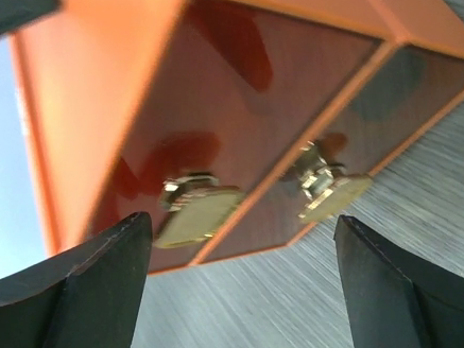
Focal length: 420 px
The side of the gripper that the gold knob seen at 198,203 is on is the left.
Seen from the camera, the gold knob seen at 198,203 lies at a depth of fourteen centimetres.
